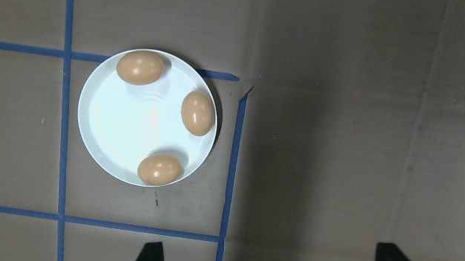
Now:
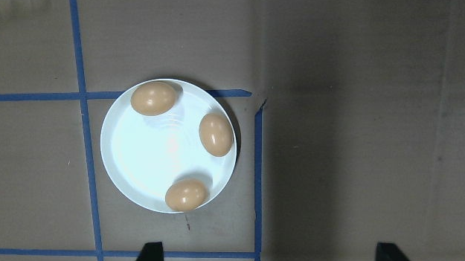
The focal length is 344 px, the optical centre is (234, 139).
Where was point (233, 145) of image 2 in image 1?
[214, 127]
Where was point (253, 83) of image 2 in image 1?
[242, 69]
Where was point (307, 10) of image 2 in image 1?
[306, 4]
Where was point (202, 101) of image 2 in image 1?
[189, 79]
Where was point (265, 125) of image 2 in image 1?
[248, 112]
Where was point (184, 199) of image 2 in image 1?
[156, 173]
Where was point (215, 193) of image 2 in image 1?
[188, 172]
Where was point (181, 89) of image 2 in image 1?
[169, 63]
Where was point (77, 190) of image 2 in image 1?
[48, 150]
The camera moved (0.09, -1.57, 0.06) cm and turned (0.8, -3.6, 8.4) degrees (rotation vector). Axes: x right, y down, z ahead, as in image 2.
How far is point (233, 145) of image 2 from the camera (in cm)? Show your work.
In image 1: (214, 127)
Lens distortion: small
With the camera's turn undone = (214, 127) rotated by (-0.8, 3.6, -8.4) degrees = (234, 133)
Disparity in y = 133 - 145 = -12 px
Pixels from centre = 133 - 139 = -6 px
Depth = (focal length × move down - pixels from centre × move ahead) / disparity = (344 × (-1.57) - (-6) × 0.06) / (-12) = (-540.08 - (-0.36)) / (-12) = -539.72 / (-12) = 45.0 cm
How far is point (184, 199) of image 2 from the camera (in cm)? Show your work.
In image 1: (156, 173)
Lens distortion: small
With the camera's turn undone = (156, 173) rotated by (-0.8, 3.6, -8.4) degrees = (184, 187)
Disparity in y = 187 - 199 = -12 px
Pixels from centre = 187 - 139 = 48 px
Depth = (focal length × move down - pixels from centre × move ahead) / disparity = (344 × (-1.57) - 48 × 0.06) / (-12) = (-540.08 - 2.88) / (-12) = -542.96 / (-12) = 45.2 cm
